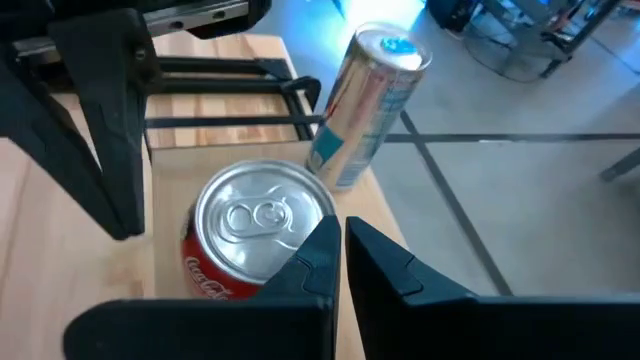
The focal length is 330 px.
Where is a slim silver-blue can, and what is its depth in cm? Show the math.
Pixel: (365, 104)
Opposite edges: (332, 88), (392, 125)
Size in pixels = sqrt((392 - 332)^2 + (125 - 88)^2) = 70 px
Actual size: about 5.0 cm
Distance from the camera = focal length * actual size / size in pixels = 330 * 5.0 / 70 = 23.6 cm
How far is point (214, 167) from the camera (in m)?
0.278
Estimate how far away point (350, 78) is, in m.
0.210
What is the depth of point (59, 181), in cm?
11.4
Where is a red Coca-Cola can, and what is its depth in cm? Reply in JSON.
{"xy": [255, 240], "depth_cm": 11.8}
